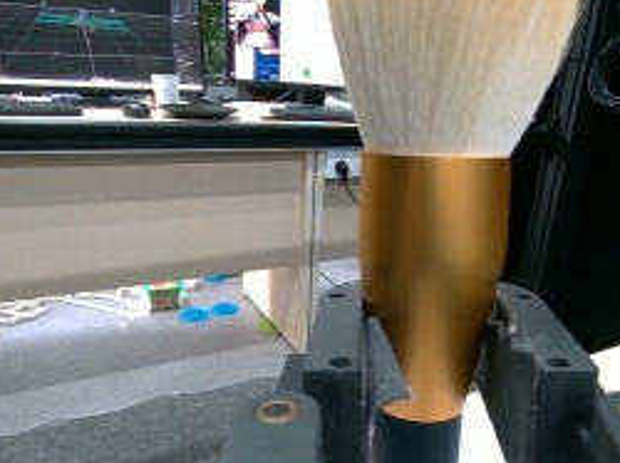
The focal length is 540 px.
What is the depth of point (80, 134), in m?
0.857
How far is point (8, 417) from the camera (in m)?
1.447
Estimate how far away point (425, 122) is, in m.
0.086
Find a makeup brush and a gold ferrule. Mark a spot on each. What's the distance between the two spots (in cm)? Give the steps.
Makeup brush: pixel (450, 55), depth ≈ 8.1 cm
Gold ferrule: pixel (435, 199), depth ≈ 9.0 cm
Difference in the image plane ≈ 2.0 cm
Depth difference = 9.0 - 8.1 = 0.9 cm
Total distance = √(difference in the image plane² + depth difference²) = √(2.0² + 0.9²) = 2.2 cm
